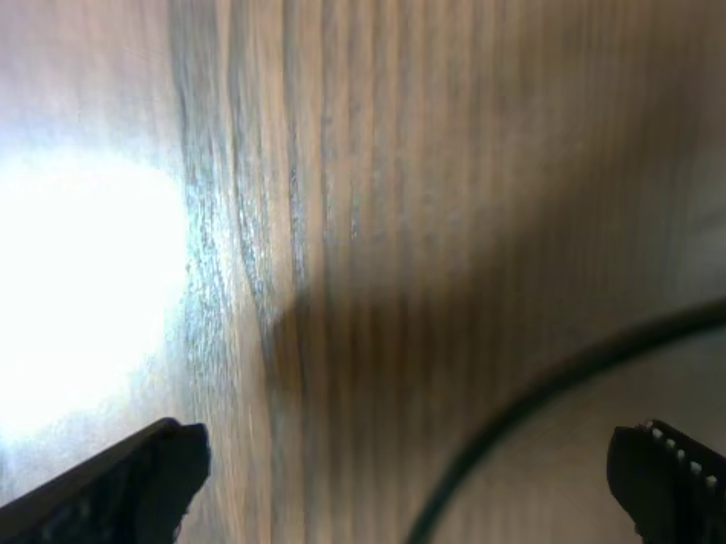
[request] Give me the direct distance from the surface at x=713, y=194 to the surface at x=228, y=184. Tell me briefly.
[reply] About 12.1 cm, straight-line.
[request] What's the distance to the surface at x=713, y=194 from the camera position? Answer in a sentence.
[reply] It's 12.1 cm away.
[request] Camera-to-surface at x=123, y=211 range? Tell me briefly.
[reply] About 11.3 cm.
